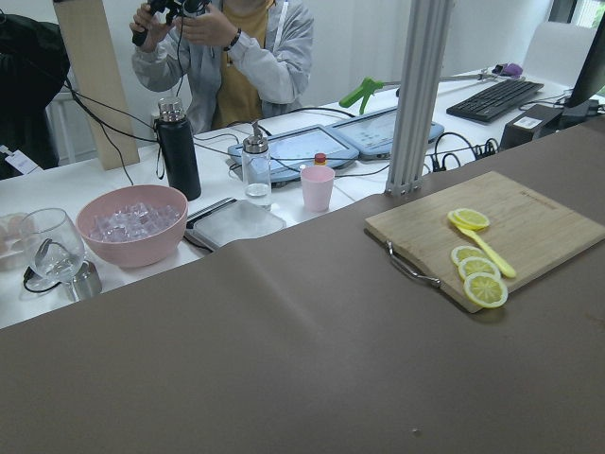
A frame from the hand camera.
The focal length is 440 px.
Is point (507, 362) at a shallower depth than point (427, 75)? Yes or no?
yes

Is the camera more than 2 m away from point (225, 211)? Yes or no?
no

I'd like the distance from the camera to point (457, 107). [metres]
around 1.433 m

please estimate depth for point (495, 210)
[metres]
around 0.765 m

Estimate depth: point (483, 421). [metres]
around 0.467 m

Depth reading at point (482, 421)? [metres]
around 0.467 m

